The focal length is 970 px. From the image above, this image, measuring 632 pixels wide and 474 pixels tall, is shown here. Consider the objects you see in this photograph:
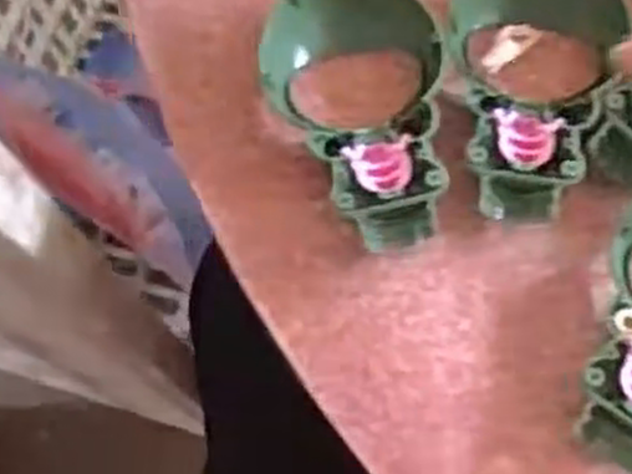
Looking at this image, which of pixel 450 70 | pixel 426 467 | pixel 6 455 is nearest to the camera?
pixel 426 467

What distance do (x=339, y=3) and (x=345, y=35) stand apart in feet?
0.037

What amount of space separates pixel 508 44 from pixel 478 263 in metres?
0.079

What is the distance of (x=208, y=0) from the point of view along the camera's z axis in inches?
13.70

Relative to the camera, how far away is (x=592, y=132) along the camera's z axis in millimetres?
302

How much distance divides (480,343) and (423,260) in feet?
0.106

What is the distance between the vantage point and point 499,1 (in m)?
0.332

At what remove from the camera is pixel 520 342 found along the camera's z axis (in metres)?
0.301

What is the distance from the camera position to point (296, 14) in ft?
1.062

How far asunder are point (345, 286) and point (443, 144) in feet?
0.189

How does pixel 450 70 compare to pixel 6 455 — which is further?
pixel 6 455

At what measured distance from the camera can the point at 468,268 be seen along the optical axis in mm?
310

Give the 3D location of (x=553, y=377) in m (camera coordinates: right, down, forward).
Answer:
(0.073, 0.043, 0.297)

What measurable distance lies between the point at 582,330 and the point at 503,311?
1.01 inches

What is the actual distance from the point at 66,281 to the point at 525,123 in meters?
0.636

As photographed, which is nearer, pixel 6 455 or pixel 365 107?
pixel 365 107

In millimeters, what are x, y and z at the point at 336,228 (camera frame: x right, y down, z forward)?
(7, -3, 318)

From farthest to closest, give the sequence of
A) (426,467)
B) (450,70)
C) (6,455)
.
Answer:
(6,455)
(450,70)
(426,467)

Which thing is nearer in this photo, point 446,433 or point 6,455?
point 446,433

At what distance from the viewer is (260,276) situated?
0.312 m

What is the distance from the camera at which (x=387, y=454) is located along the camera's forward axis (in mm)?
293

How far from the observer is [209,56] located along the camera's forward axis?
33.8cm

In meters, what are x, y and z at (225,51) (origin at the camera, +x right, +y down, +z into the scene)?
(-0.032, -0.065, 0.339)
